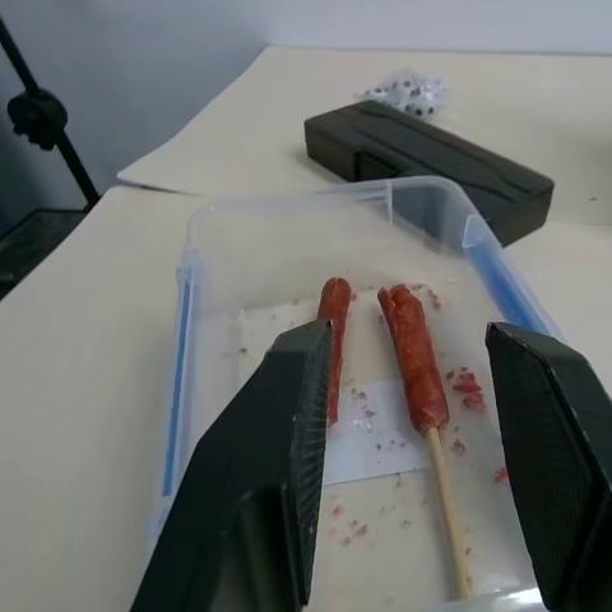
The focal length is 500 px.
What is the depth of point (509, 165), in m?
0.361
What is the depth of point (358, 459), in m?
0.217
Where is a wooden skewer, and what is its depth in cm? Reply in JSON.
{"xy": [444, 483], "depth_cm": 20.1}
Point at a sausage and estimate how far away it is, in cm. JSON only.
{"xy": [404, 315], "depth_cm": 26.3}
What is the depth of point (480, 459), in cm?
20.9
